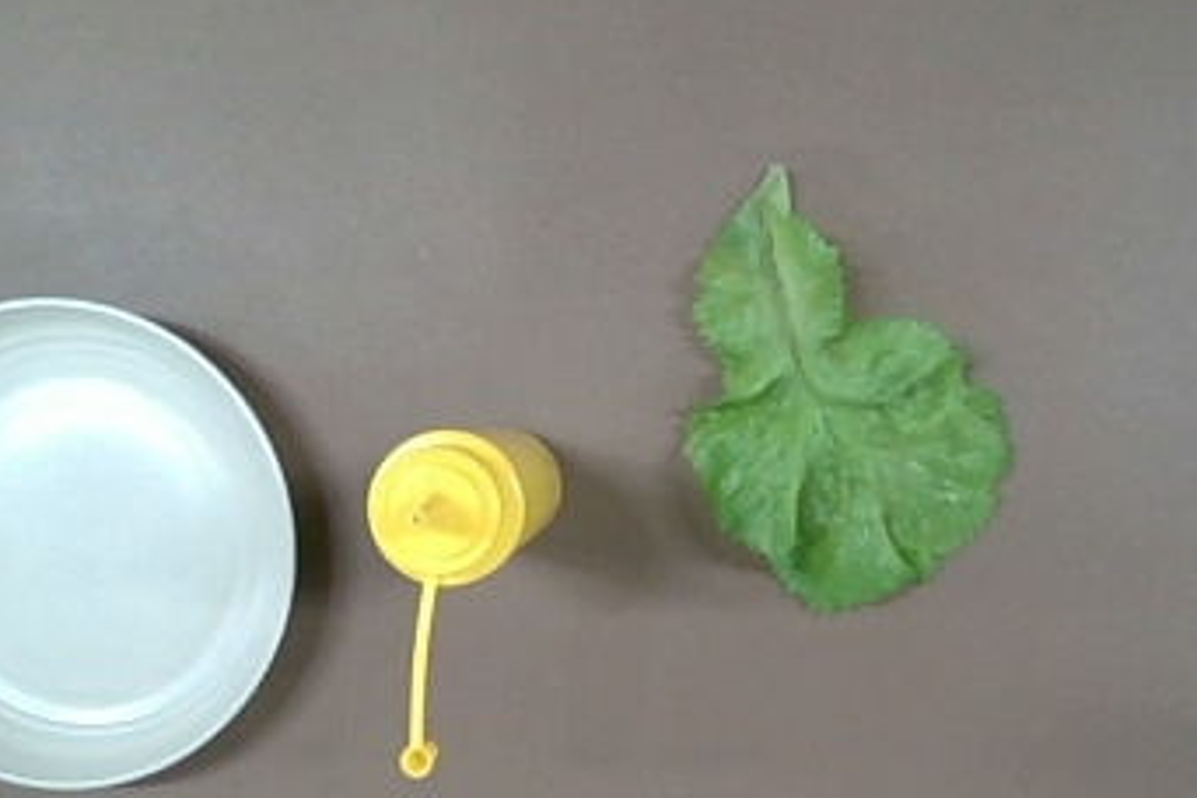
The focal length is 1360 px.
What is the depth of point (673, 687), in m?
0.552
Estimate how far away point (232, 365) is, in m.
0.556
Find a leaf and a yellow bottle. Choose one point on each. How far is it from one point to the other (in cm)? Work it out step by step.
Leaf: pixel (852, 453), depth ~ 52.9 cm
Yellow bottle: pixel (463, 498), depth ~ 39.9 cm
Difference across the image ~ 13.5 cm
Depth difference = 52.9 - 39.9 = 13.0 cm
Total distance = sqrt(difference across the image**2 + depth difference**2) = sqrt(13.5**2 + 13.0**2) = 18.7 cm
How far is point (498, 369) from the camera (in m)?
0.548
